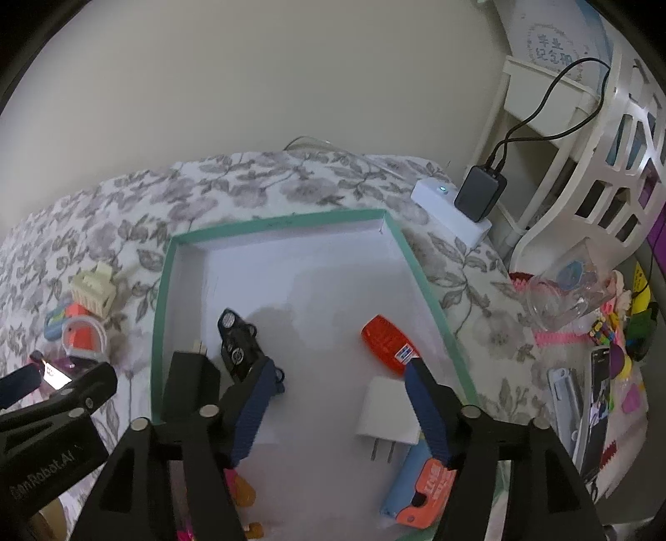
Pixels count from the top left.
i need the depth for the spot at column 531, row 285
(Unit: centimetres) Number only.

27.4

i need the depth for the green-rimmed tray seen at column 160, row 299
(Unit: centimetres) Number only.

18.0

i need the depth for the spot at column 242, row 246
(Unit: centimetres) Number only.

25.1

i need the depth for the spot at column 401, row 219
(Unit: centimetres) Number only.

30.7

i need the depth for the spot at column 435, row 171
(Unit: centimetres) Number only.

40.3

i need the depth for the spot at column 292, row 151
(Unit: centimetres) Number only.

38.5

